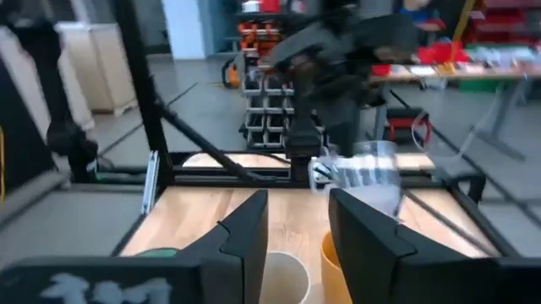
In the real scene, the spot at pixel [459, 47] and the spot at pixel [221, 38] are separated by 4.1 metres, point to point.
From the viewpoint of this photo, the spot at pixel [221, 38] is 5.2 metres away.
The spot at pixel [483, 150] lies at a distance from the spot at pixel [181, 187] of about 2.8 metres.
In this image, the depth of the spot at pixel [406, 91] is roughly 4.3 metres.
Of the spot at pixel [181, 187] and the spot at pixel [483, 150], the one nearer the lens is the spot at pixel [181, 187].
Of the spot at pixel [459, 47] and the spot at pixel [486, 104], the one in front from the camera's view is the spot at pixel [459, 47].
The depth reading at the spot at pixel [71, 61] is 3.3 metres.
